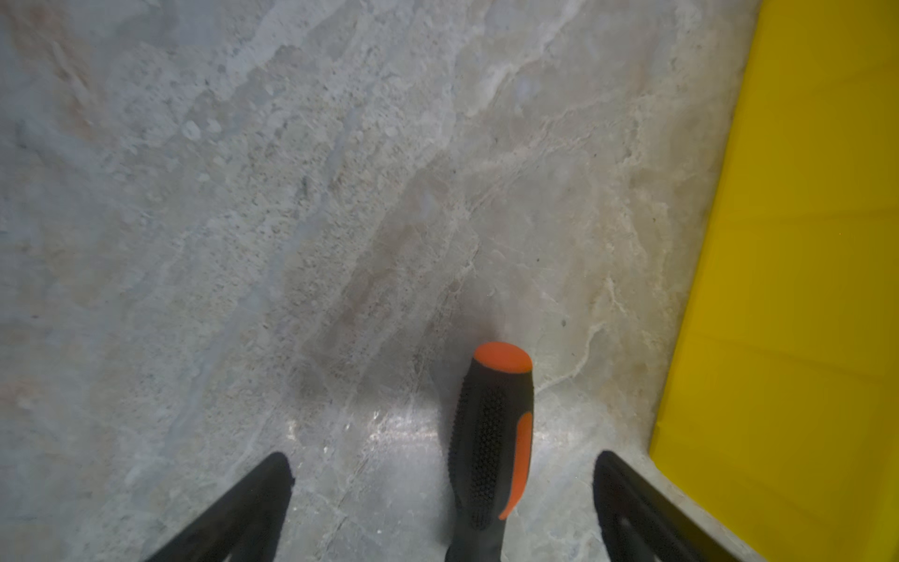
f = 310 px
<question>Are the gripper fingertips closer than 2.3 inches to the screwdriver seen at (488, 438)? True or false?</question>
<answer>true</answer>
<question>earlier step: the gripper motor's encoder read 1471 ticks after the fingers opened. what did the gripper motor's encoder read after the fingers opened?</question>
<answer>it read 1471 ticks.</answer>
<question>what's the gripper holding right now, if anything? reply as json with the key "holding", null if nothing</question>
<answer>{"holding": null}</answer>
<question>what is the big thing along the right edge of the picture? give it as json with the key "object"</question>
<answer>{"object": "yellow plastic object, looks like a bin or tray"}</answer>
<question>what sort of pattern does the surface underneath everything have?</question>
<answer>it has a streaky, marble-like pattern with pale veins in grey and beige.</answer>
